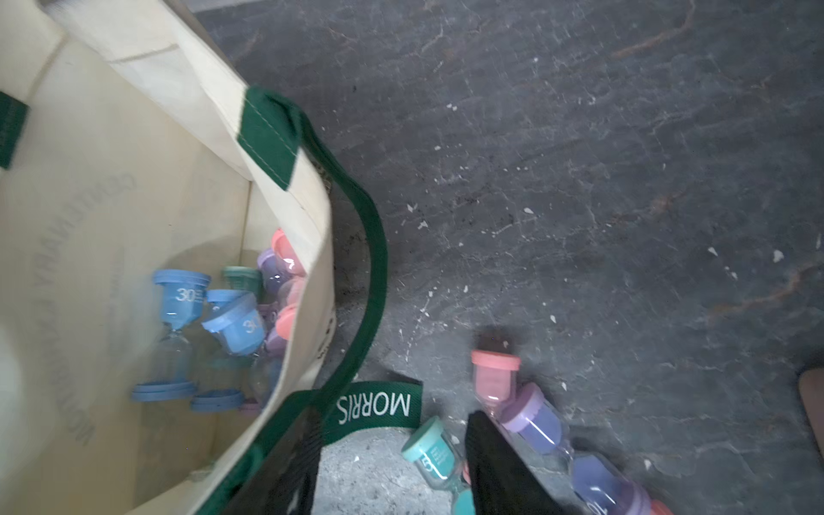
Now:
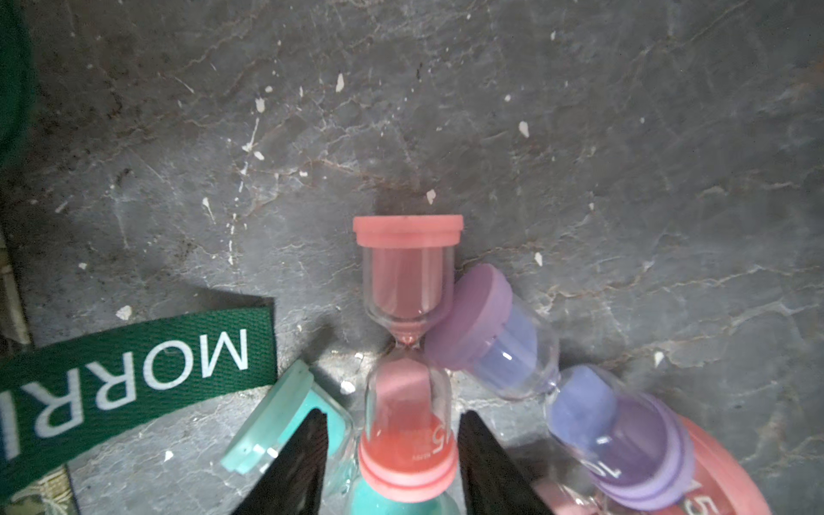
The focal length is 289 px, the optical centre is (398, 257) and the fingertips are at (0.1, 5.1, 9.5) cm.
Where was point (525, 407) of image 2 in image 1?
[560, 478]
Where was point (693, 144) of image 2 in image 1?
[649, 338]
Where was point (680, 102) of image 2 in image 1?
[637, 316]
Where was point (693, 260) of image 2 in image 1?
[660, 403]
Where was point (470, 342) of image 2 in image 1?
[523, 420]
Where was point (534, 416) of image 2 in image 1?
[566, 486]
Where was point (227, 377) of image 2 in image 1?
[398, 418]
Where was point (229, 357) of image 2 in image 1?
[401, 407]
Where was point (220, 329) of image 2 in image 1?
[400, 392]
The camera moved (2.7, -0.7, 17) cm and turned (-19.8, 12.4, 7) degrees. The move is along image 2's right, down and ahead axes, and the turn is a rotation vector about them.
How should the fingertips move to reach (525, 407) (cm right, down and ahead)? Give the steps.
In image 1: (560, 478)
Lens distortion: small, but non-square pixels can throw off triangulation
Estimated depth: about 14.8 cm
Right of the camera: about 6.5 cm
Down from the camera: about 7.2 cm
Offset = (right, down, depth) - fingertips = (6.5, 7.2, 14.8) - (0.1, 5.1, 9.5) = (6.4, 2.1, 5.3) cm
Between the fingers? no
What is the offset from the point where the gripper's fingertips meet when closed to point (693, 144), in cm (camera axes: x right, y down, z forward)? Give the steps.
In image 1: (649, 338)
Lens distortion: small
Without the rotation = (649, 338) rotated by (19.8, -12.4, -7) degrees = (553, 209)
Shift in x = 553 - 693 = -140 px
Pixels from centre = 553 - 398 = 155 px
Depth = (focal length * move right - pixels from centre * move ahead) / shift = (289 * 2.7 - 155 * 17) / (-140) = (780.3 - 2635) / (-140) = -1854.7 / (-140) = 13.2 cm
Right of the camera: about 13.6 cm
Down from the camera: about -4.9 cm
Offset = (right, down, depth) - fingertips = (13.6, -4.9, 13.2) - (0.1, 5.1, 9.5) = (13.5, -10.0, 3.7) cm
Between the fingers? no
